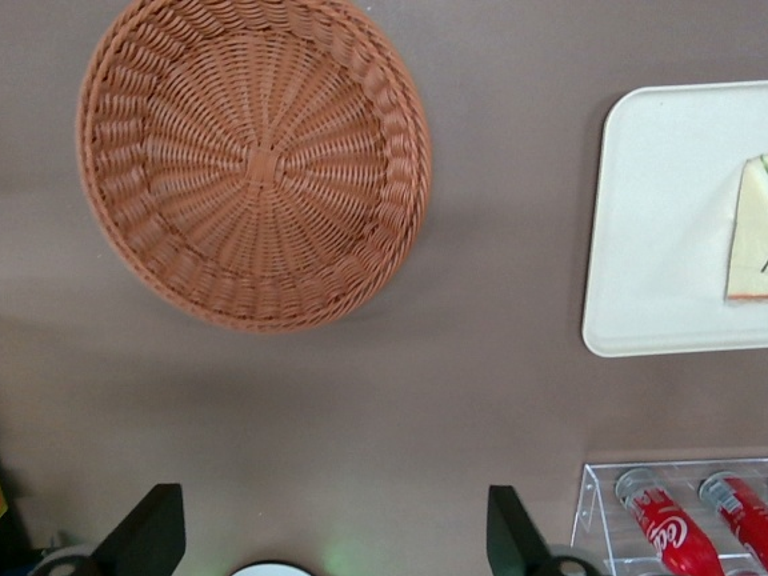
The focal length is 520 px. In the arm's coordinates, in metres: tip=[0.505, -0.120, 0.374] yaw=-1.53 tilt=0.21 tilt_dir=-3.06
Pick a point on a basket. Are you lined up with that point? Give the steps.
Basket: pixel (255, 147)
Going straight down, the gripper lands at: (358, 247)
Gap right in the picture ≈ -0.090 m
Gap up in the picture ≈ 0.091 m
Picture right, in the arm's axes = (cos(yaw), sin(yaw)) = (cos(-1.53), sin(-1.53)) = (0.041, -0.999)
Picture up, in the arm's axes = (-sin(yaw), cos(yaw)) = (0.999, 0.041)
Move = gap right × picture right + gap up × picture up = -0.090 × (0.041, -0.999) + 0.091 × (0.999, 0.041) = (0.087, 0.094) m
Goal = tip + move = (0.505, -0.120) + (0.087, 0.094) = (0.592, -0.026) m
Distance to move = √(0.087² + 0.094²) = 0.128 m
Lined up (within 0.02 m)? 0.128 ≥ 0.02, so no
